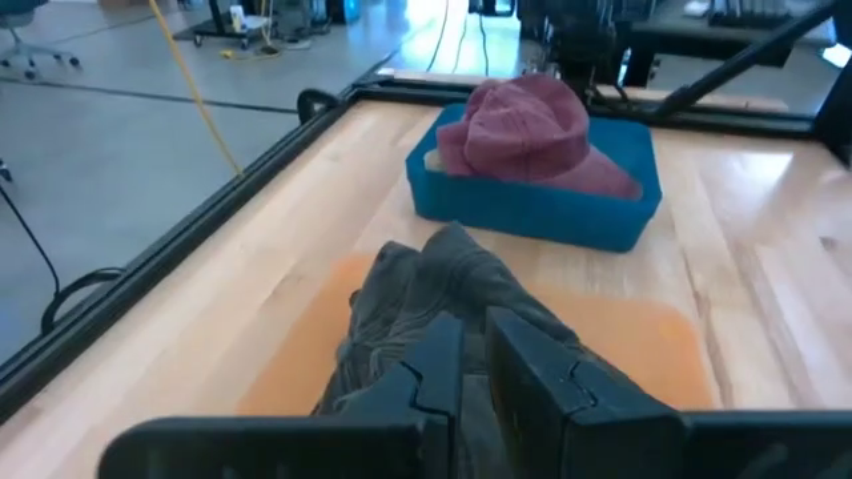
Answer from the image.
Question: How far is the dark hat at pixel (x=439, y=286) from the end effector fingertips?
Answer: Approximately 162 mm.

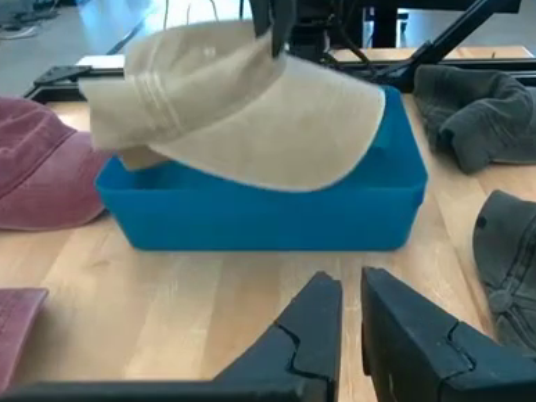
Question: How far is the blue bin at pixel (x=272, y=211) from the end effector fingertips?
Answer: Approximately 227 mm.

